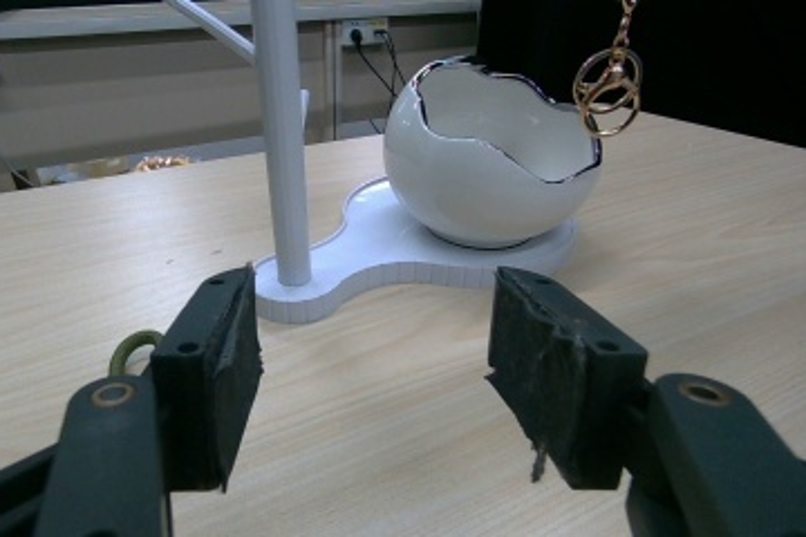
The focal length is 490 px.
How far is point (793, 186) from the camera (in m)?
0.43
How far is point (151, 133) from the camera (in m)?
1.51
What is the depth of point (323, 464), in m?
0.20
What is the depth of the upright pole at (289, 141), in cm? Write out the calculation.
Real size ~ 1.9 cm
Edges: (266, 144), (303, 140)
Apparent size = sqrt((303 - 266)**2 + (144 - 140)**2) = 37 px
Distance = focal length * real size / apparent size = 490 * 1.9 / 37 = 25.2 cm
